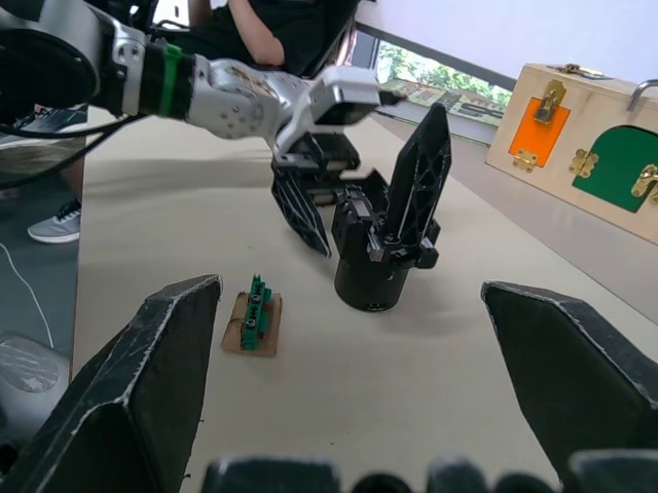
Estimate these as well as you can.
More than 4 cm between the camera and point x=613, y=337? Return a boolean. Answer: True
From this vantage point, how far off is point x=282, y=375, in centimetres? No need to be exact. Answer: 22
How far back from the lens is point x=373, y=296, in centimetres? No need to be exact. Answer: 26
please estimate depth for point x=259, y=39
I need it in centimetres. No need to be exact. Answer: 122
